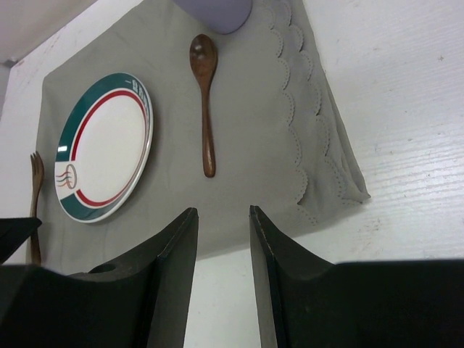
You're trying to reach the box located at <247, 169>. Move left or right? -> I can't find the box in this picture.
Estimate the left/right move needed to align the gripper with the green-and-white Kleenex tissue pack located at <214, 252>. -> I can't find the green-and-white Kleenex tissue pack in this picture.
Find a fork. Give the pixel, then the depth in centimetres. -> <35, 196>, 44.8 centimeters
